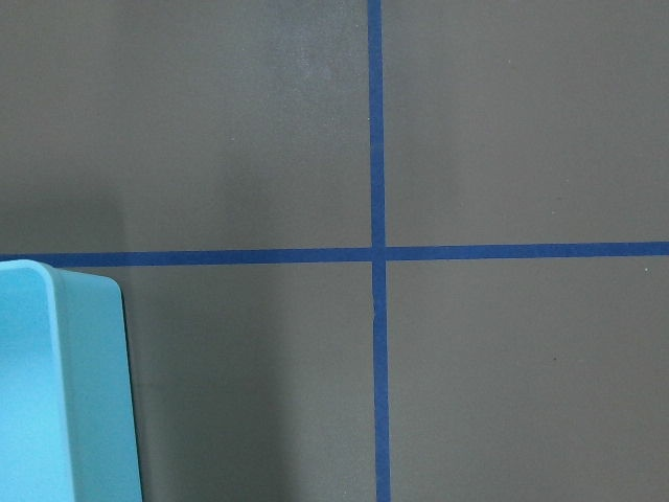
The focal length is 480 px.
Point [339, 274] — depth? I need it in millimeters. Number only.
345

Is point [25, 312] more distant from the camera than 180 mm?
yes

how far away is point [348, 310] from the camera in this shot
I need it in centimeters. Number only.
34.5

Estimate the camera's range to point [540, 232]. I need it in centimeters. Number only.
34.5

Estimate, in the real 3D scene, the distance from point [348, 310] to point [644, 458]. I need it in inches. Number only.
9.3

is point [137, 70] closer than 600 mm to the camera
yes

